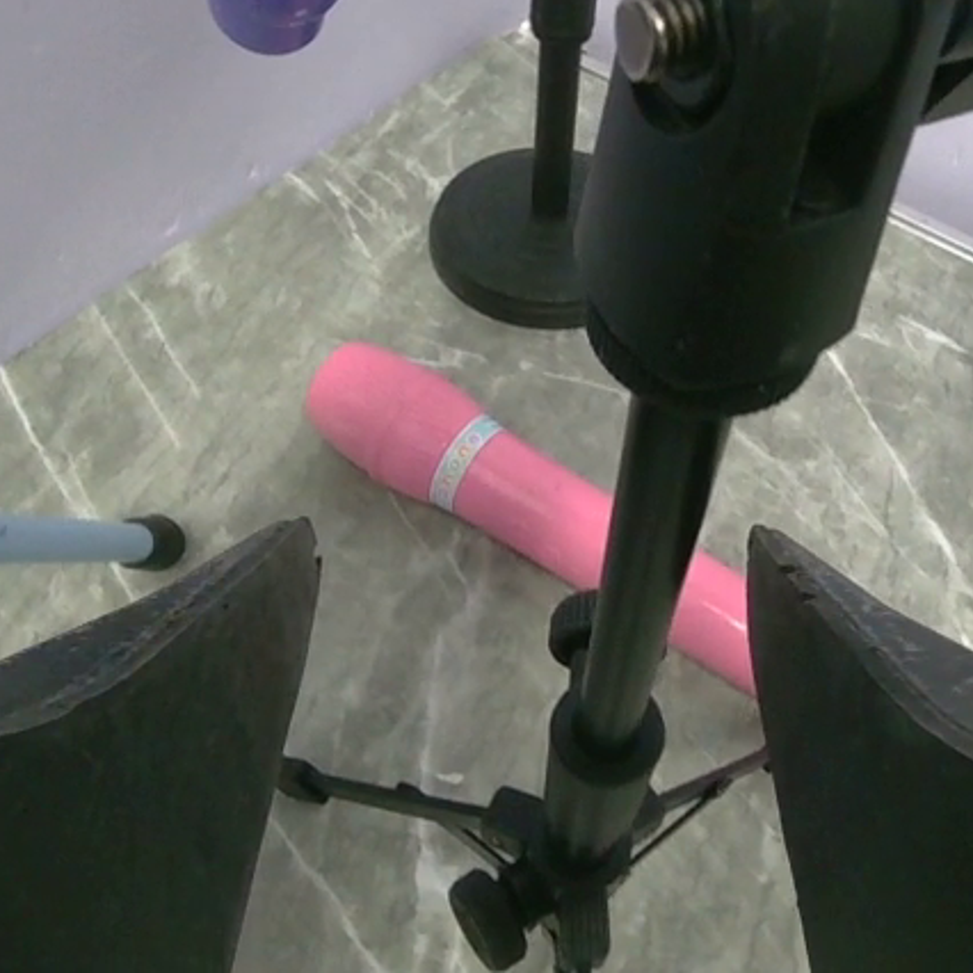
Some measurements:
<question>Scanning the photo from the right edge inward, does the tripod seen at (843, 3) show up earlier than the pink microphone seen at (412, 430)?</question>
<answer>yes</answer>
<question>If x runs from the photo's left edge rightward, is the tripod seen at (843, 3)'s x minus the pink microphone seen at (412, 430)'s x negative?</question>
<answer>no</answer>
<question>If paint floods the photo upward from the bottom, does the pink microphone seen at (412, 430) stay clear of it longer than the tripod seen at (843, 3)?</question>
<answer>no</answer>
<question>If a second camera were placed far out along the first camera's view direction, facing back at it, which object would it see as more distant, the pink microphone seen at (412, 430) or the tripod seen at (843, 3)?</question>
<answer>the tripod</answer>
